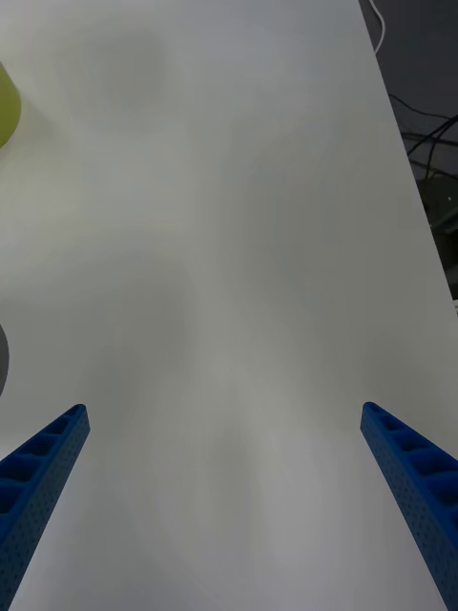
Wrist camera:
Prompt: From this vantage point, how far off is the spot at pixel (235, 591)? I need it in cm.
Response: The spot at pixel (235, 591) sits about 30 cm away.

Prompt: Camera-to-spot at pixel (235, 278) range? I need it in cm.
Response: 37 cm from the camera.

Prompt: Which one is closer up, the spot at pixel (13, 72) or the spot at pixel (179, 237)?
Response: That would be the spot at pixel (179, 237).

Prompt: What's the depth of the spot at pixel (131, 223) in this frame? I need it in cm.
Response: Roughly 39 cm from the viewpoint.

Prompt: In this picture, how far from the camera is the spot at pixel (292, 66)? I need it in cm.
Response: 43 cm or so.

Prompt: Looking at this photo, what's the depth of the spot at pixel (370, 255)? I need it in cm.
Response: Roughly 36 cm.

